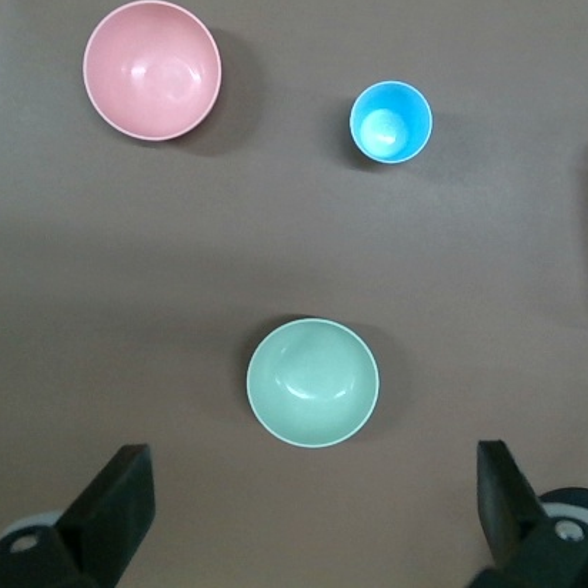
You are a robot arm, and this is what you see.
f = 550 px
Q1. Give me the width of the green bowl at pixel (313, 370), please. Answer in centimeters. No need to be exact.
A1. 14 cm

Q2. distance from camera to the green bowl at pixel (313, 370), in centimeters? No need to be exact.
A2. About 61 cm.

